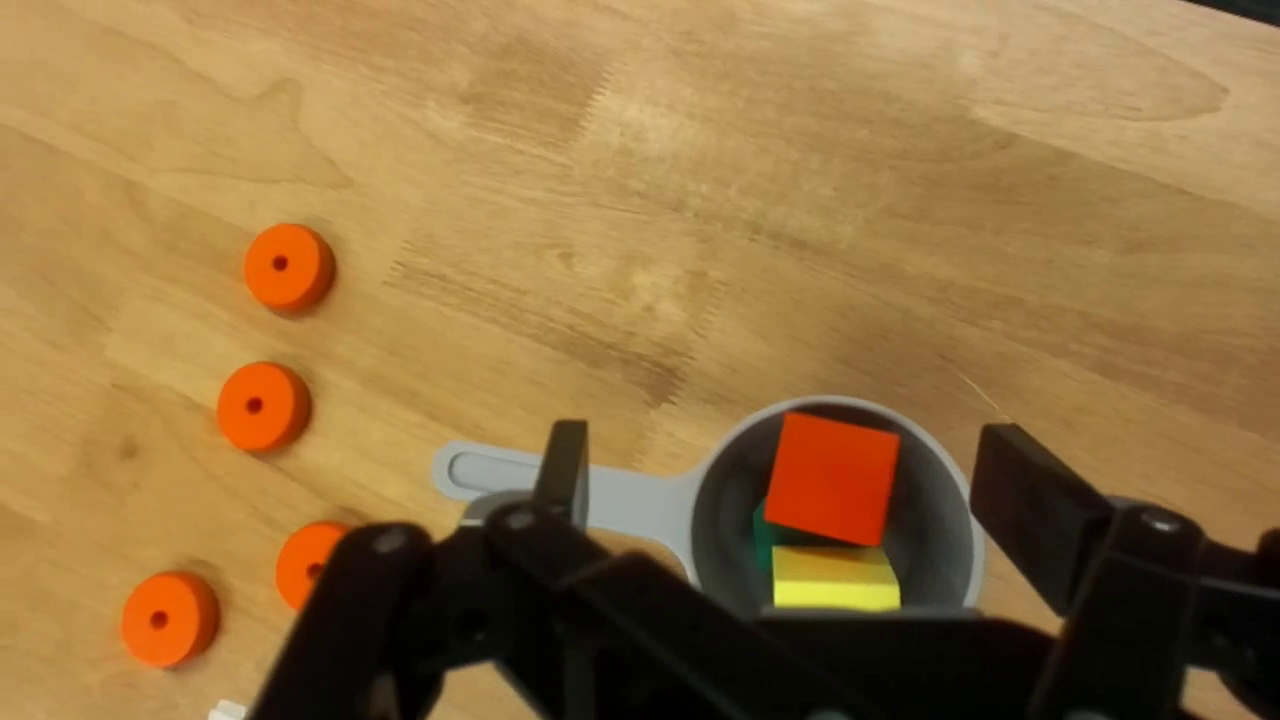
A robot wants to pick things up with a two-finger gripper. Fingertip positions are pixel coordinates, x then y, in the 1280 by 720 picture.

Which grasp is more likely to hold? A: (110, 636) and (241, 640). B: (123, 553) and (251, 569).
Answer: A

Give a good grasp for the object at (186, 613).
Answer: [[167, 545], [187, 688]]

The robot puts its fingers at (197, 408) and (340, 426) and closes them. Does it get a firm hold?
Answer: Yes

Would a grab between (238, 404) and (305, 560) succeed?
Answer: No

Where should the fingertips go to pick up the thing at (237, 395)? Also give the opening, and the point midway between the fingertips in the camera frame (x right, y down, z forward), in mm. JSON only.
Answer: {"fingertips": [[257, 474], [281, 340]], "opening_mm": 57, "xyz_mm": [-158, 18, 310]}

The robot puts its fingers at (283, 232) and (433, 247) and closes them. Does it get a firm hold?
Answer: No

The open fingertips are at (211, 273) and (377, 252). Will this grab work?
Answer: Yes

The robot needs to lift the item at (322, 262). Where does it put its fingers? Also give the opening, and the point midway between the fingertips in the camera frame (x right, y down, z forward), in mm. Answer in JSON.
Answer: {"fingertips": [[265, 330], [322, 208]], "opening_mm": 58, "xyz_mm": [-151, -41, 317]}

